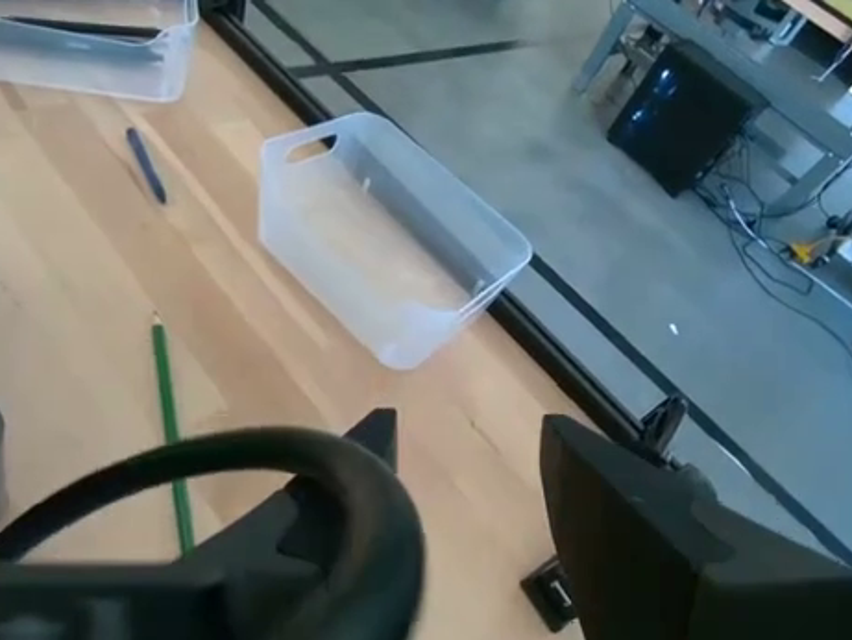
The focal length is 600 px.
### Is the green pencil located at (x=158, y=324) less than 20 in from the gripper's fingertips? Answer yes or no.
yes

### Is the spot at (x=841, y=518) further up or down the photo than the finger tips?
down

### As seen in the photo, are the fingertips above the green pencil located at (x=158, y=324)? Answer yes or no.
no

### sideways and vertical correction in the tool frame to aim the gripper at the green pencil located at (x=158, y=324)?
left 7.5 in, then down 3.3 in

